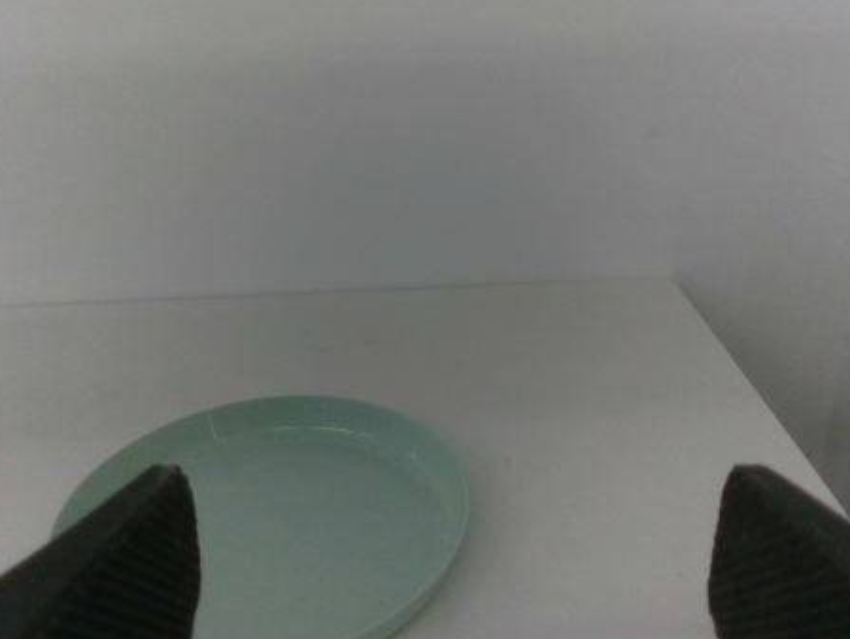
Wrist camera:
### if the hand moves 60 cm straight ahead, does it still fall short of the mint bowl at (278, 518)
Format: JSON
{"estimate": false}

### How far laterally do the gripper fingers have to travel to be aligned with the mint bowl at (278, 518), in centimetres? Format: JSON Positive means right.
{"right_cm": -7}

